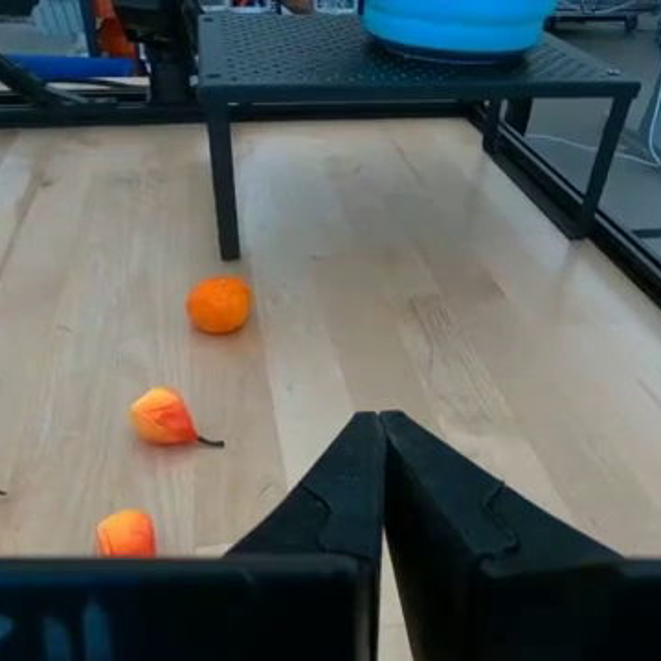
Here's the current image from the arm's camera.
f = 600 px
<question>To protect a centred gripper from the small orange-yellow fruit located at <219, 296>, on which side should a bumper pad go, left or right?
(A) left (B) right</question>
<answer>A</answer>
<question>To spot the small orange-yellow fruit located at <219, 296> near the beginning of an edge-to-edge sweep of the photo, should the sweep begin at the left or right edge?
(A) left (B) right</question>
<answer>A</answer>
